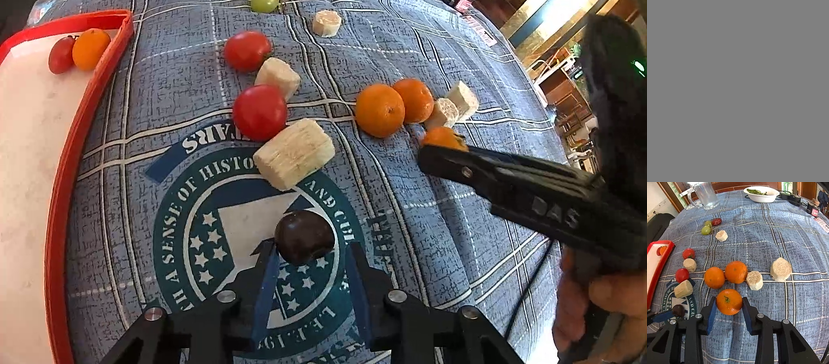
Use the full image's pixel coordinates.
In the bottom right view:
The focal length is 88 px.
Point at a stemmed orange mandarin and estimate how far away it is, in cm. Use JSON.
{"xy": [729, 302], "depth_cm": 10.2}
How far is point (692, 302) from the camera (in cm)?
15.8
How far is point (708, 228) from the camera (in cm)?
21.0
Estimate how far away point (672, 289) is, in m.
0.181
